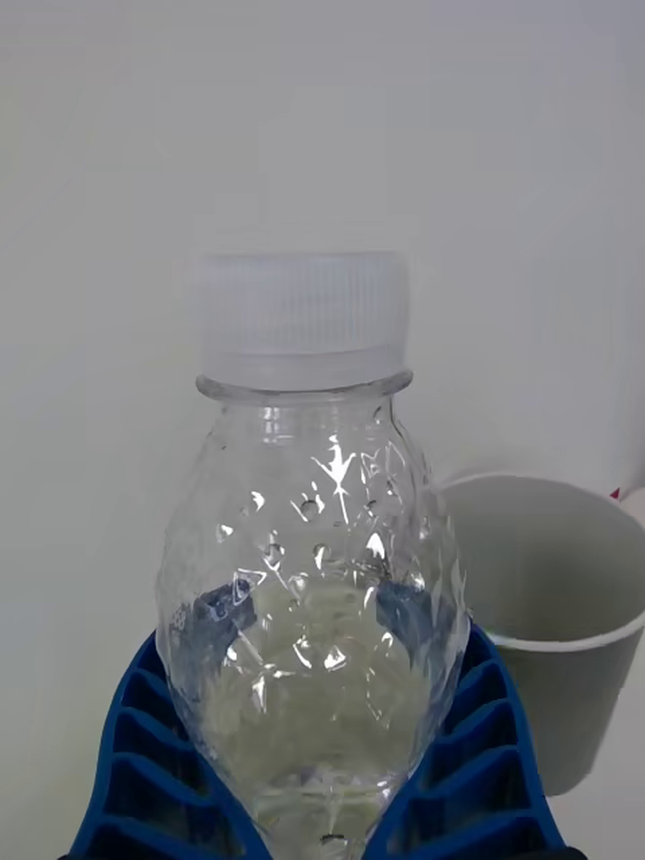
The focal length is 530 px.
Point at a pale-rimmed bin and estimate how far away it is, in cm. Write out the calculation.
Pixel: (552, 591)
Endpoints: (536, 478), (598, 752)
Apparent span = √((598 - 536)² + (752 - 478)²) = 281 px
Real span ≈ 24.8 cm
Depth = focal length × real span / apparent span = 530 × 24.8 / 281 = 46.8 cm
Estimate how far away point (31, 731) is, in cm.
32.1
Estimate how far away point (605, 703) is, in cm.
41.0
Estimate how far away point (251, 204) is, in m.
0.329
